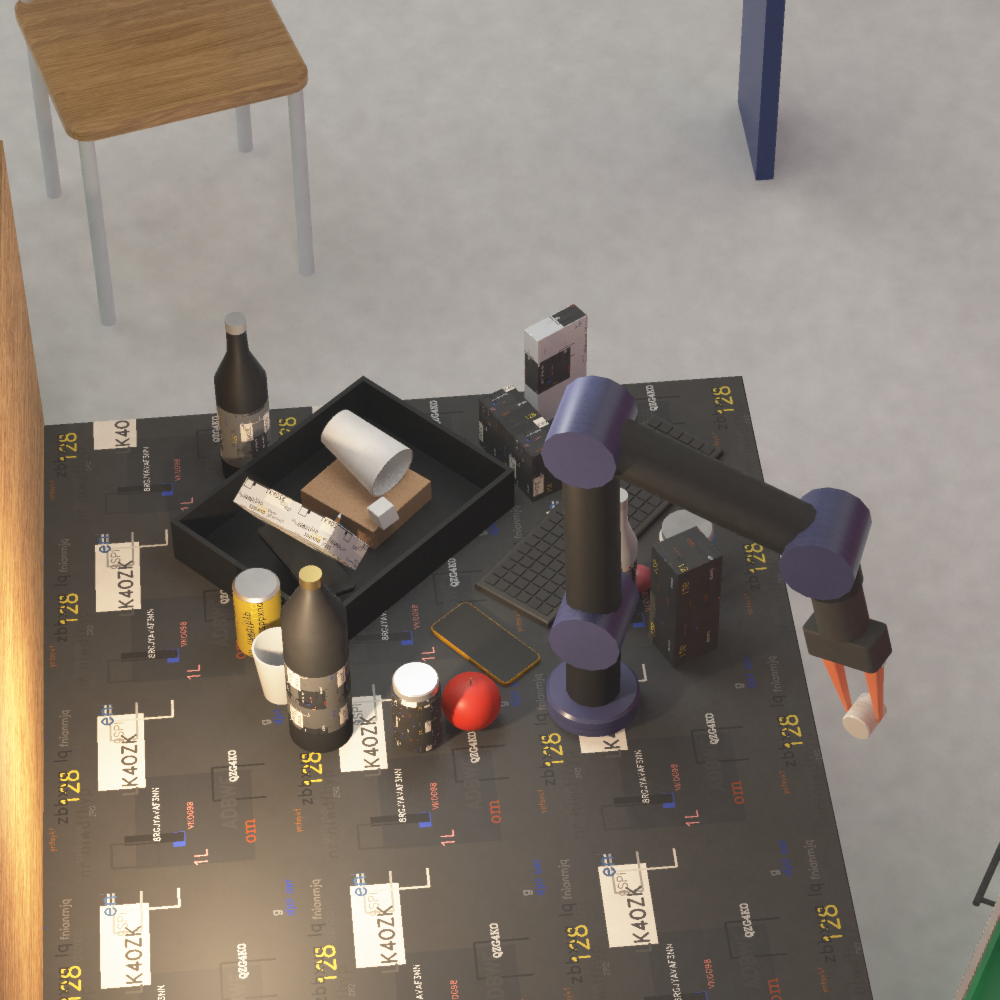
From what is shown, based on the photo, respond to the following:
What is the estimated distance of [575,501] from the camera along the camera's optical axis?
4273 millimetres

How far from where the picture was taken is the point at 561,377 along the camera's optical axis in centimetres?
494.5

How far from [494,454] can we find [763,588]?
463mm

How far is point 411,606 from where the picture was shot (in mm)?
4729

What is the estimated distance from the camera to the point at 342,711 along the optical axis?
14.767ft

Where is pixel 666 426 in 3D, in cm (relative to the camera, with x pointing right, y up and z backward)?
(24.7, 10.9, -495.5)

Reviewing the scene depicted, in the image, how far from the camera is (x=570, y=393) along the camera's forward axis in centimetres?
422.5

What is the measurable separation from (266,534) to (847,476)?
1417 mm

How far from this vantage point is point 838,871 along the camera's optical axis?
14.410ft

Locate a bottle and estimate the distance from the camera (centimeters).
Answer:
[317, 665], 441.2 centimeters

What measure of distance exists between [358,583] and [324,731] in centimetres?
31.6

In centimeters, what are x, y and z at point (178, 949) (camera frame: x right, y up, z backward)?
(-41.6, -58.1, -431.2)

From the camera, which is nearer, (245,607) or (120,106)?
(245,607)

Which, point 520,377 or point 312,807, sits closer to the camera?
point 312,807

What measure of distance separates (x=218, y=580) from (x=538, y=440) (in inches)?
19.89

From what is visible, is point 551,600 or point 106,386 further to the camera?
point 106,386

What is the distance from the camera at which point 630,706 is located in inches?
179.16

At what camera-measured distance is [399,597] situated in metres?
4.73
